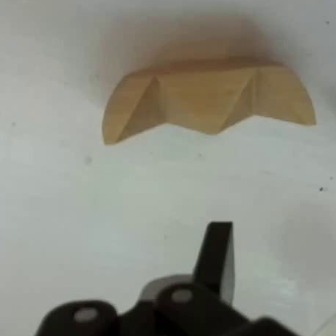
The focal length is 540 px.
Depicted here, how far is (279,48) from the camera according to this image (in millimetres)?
195

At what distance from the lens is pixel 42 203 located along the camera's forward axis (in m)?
0.224

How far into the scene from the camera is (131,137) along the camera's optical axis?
21.2 cm

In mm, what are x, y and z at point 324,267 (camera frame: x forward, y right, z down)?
(230, 68, 44)

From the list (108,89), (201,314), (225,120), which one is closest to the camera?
(201,314)

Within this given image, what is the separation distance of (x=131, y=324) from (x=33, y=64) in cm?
11.7

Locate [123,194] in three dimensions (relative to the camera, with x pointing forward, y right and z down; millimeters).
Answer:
(221, -17, 10)

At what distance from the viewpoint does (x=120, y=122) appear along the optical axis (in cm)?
18.7

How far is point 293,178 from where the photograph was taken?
21.5 centimetres

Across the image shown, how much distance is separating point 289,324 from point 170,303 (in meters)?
0.145

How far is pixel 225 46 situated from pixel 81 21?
1.97 inches

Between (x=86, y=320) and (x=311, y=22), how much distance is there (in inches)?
5.27

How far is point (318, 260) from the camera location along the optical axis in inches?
9.01

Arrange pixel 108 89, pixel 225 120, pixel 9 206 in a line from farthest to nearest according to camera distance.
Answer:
pixel 9 206, pixel 108 89, pixel 225 120

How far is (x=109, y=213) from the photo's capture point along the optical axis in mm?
225

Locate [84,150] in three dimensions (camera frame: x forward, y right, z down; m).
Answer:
(0.215, -0.030, -0.007)

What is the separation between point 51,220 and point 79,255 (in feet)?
0.061

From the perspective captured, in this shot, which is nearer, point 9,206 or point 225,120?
point 225,120

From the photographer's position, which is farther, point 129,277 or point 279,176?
point 129,277

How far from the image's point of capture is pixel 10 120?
21.2 centimetres

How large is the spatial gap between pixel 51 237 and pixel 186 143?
6.7 centimetres

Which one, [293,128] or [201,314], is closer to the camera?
[201,314]

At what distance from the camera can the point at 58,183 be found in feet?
0.724
